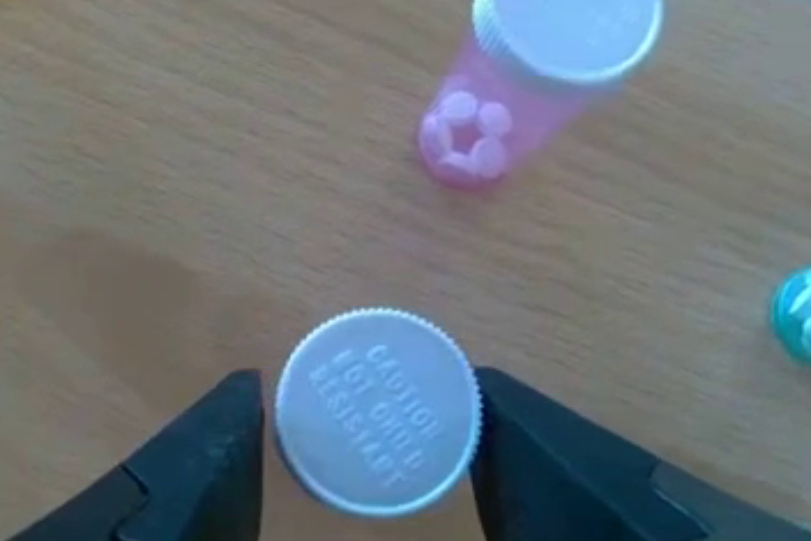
Operator: Is the breadth of the white-capped bottle smaller than 5 centimeters? (Y/N)
Robot: Y.
Operator: What's the camera depth reading for the white-capped bottle? Report lengths in cm.
Robot: 9.1 centimeters.
